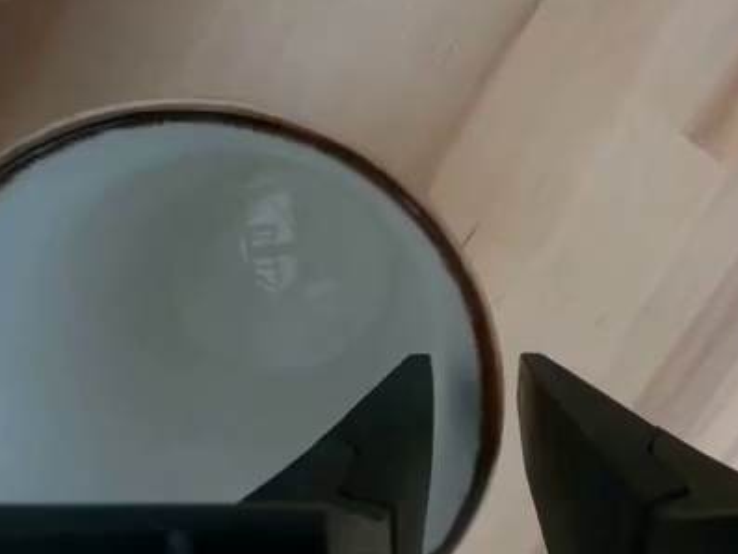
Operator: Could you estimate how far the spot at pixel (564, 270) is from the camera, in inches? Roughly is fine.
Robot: 8
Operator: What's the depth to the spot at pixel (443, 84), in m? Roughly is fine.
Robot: 0.20
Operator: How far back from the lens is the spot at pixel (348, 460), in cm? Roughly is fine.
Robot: 7
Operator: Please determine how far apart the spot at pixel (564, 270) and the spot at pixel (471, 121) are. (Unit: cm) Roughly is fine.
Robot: 6
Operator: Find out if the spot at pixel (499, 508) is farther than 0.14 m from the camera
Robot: yes
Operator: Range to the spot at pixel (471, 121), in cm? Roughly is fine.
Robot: 20
